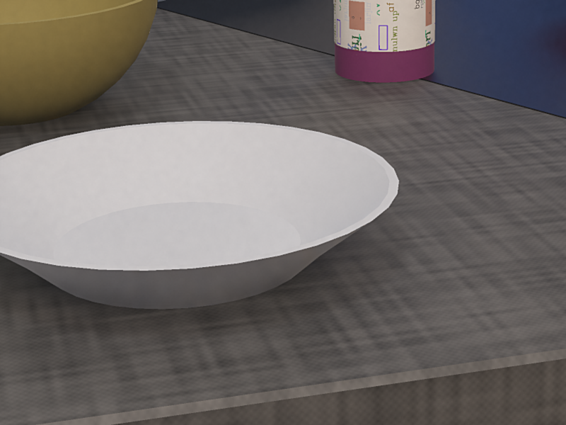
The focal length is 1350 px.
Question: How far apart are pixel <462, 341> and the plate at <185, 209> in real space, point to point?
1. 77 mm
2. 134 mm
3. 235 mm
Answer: 2

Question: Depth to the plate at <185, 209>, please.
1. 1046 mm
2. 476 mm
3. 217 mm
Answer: 2

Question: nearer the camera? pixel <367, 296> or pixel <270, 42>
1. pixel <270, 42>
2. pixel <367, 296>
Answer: 2

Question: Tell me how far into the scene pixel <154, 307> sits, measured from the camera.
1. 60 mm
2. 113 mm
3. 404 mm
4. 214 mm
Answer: 3

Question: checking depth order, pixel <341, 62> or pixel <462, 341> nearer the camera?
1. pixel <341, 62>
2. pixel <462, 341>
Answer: 2

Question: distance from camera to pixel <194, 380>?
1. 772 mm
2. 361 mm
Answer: 2

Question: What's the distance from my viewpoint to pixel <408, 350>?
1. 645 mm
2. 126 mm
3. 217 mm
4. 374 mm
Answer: 4

